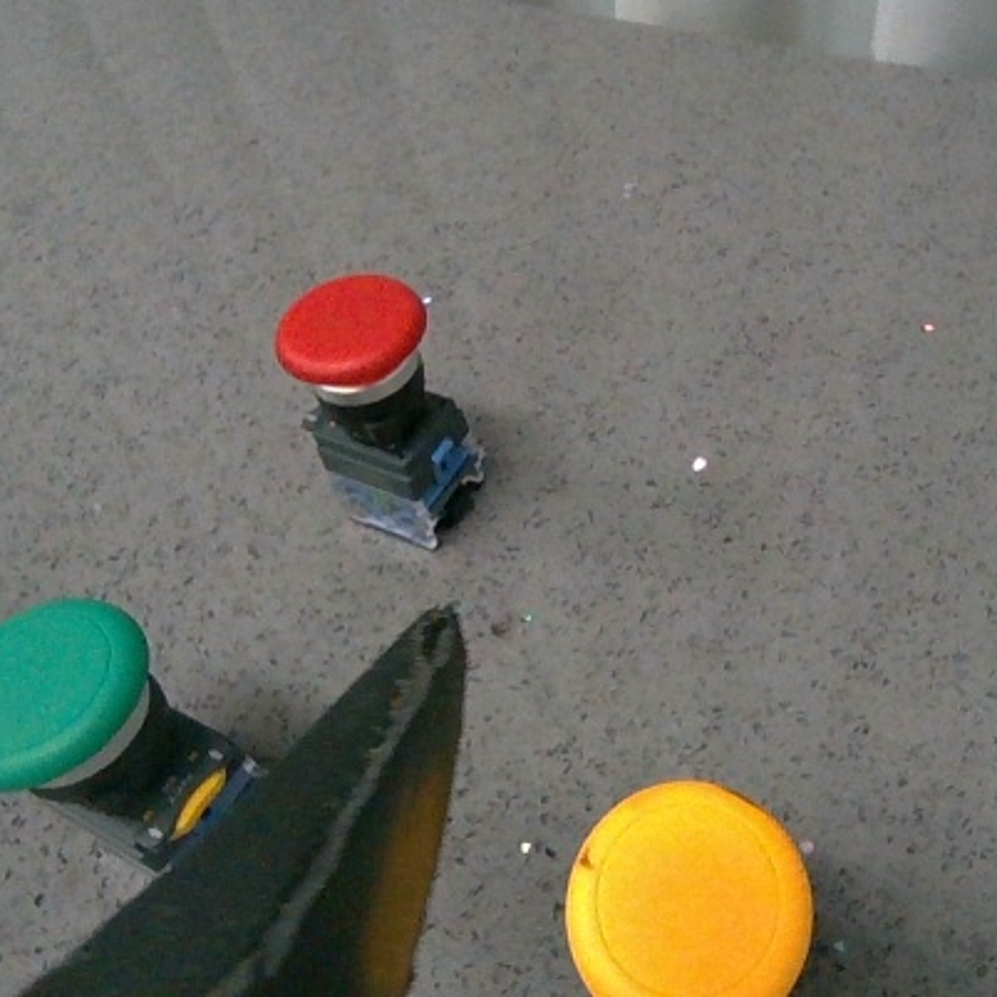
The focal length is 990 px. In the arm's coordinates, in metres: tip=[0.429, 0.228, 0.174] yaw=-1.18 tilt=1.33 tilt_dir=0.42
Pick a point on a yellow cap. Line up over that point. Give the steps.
Yellow cap: pixel (693, 894)
Where the gripper would land: (721, 893)
Gap right in the image ~ -0.004 m
Gap up in the image ~ 0.001 m
Image right, in the arm's axes = (cos(yaw), sin(yaw)) = (cos(-1.18), sin(-1.18)) = (0.381, -0.925)
Image up, in the arm's axes = (-sin(yaw), cos(yaw)) = (0.925, 0.381)
Move = gap right * image right + gap up * image up = -0.004 * (0.381, -0.925) + 0.001 * (0.925, 0.381) = (-0.001, 0.004) m
Goal = tip + move = (0.429, 0.228) + (-0.001, 0.004) = (0.428, 0.232) m
Length of the move = sqrt((-0.001)**2 + 0.004**2) = 0.004 m
Lined up to begin with (within 0.02 m)? 0.004 < 0.02, so yes
